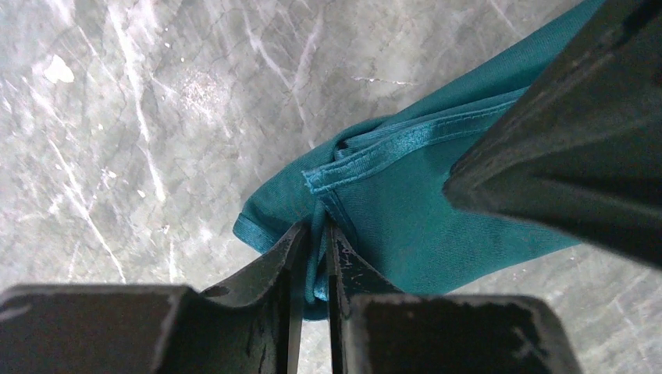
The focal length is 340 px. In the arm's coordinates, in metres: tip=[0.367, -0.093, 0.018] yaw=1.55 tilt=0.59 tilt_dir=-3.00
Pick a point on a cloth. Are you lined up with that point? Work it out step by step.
Cloth: pixel (366, 181)
Going straight down, the gripper lands at: (319, 221)
Gap right in the picture ≈ 0.020 m
Gap up in the picture ≈ 0.025 m
Picture right, in the arm's axes = (cos(yaw), sin(yaw)) = (cos(1.55), sin(1.55)) = (0.021, 1.000)
Picture up, in the arm's axes = (-sin(yaw), cos(yaw)) = (-1.000, 0.021)
Move = gap right · picture right + gap up · picture up = 0.020 · (0.021, 1.000) + 0.025 · (-1.000, 0.021) = (-0.025, 0.021) m
Target = tip + move = (0.367, -0.093) + (-0.025, 0.021) = (0.342, -0.072) m
Distance to move = √((-0.025)² + 0.021²) = 0.033 m
Lined up (within 0.02 m)? 0.033 ≥ 0.02, so no
